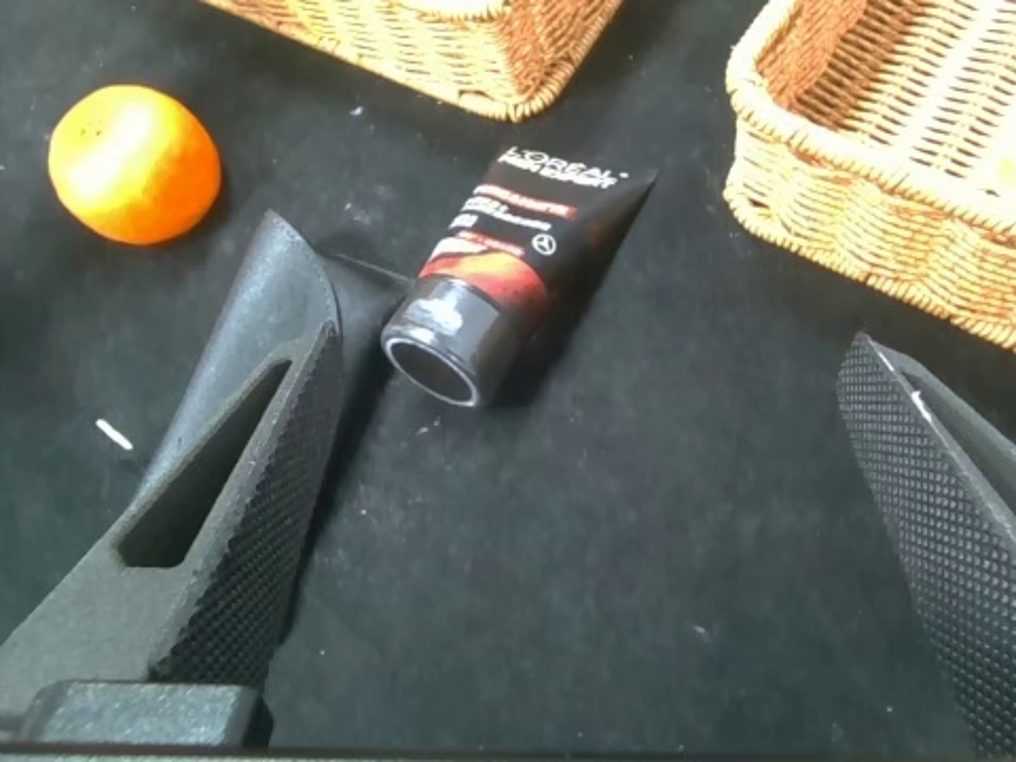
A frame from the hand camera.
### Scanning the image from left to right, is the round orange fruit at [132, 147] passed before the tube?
yes

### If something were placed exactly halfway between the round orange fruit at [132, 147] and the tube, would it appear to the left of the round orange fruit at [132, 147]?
no

